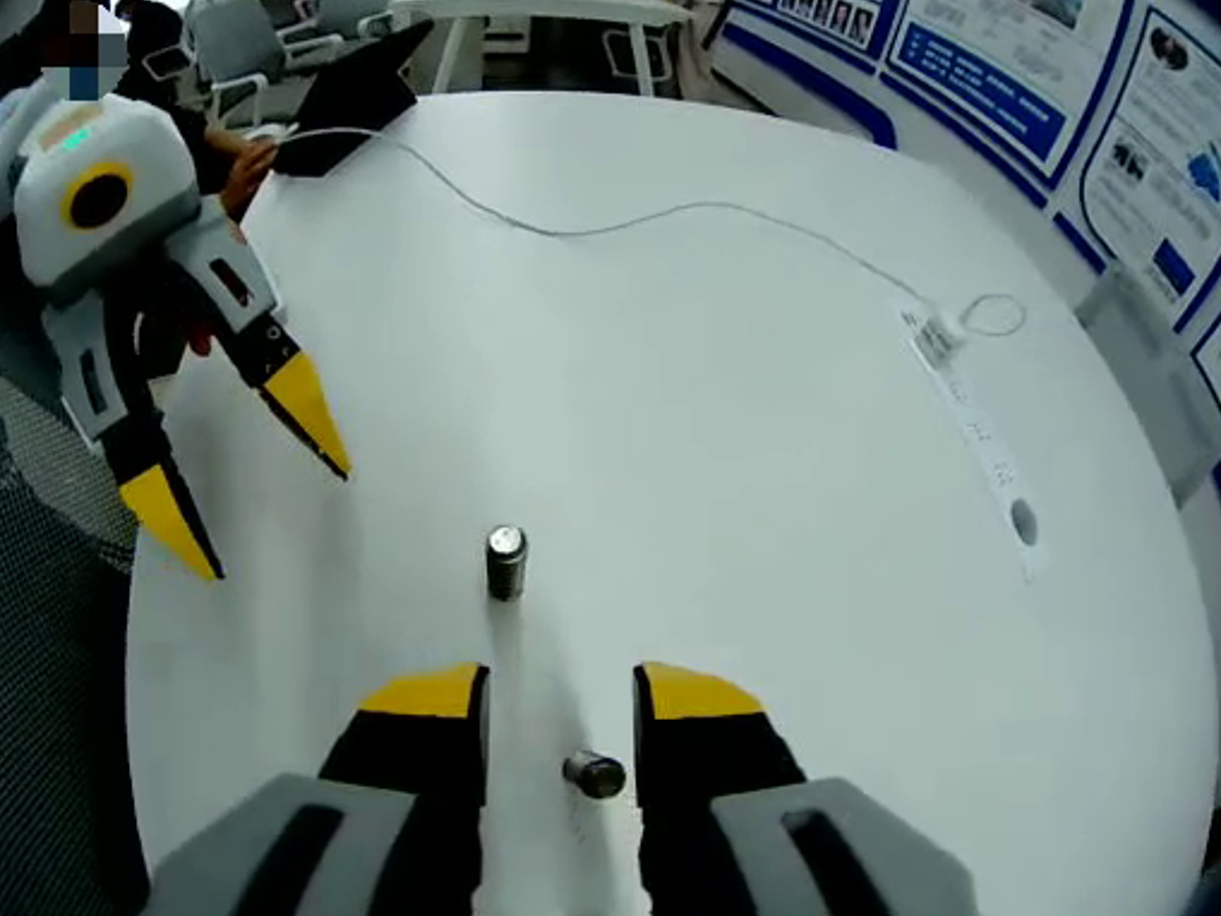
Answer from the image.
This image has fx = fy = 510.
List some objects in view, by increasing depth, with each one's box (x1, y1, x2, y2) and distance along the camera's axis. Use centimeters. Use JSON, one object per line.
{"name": "metal cylinder", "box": [561, 751, 626, 799], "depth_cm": 13.3}
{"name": "metal cylinder", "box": [485, 525, 528, 602], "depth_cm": 17.7}
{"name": "black laptop", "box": [273, 19, 434, 177], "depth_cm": 43.9}

